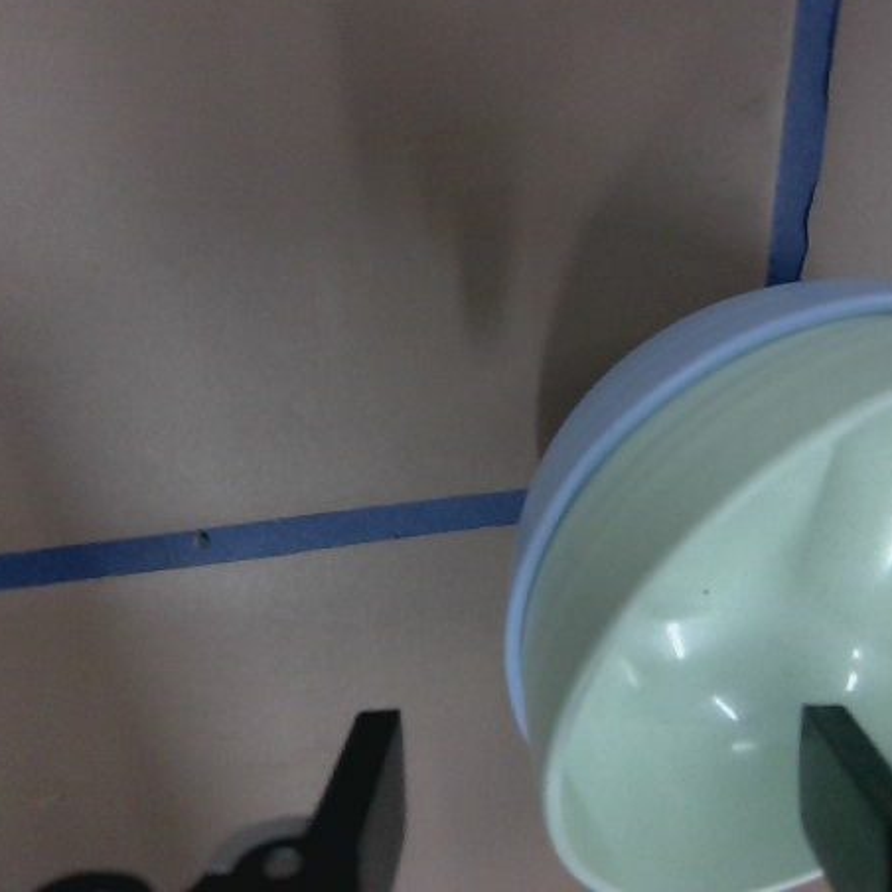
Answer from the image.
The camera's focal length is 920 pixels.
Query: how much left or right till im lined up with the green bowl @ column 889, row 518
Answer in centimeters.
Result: Right 7.5 centimeters.
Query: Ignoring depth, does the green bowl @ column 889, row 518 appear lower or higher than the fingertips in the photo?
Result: Higher.
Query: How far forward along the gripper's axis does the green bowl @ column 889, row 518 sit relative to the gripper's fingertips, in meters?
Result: Roughly 0.066 meters.
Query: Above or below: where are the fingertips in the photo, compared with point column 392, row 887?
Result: Above.
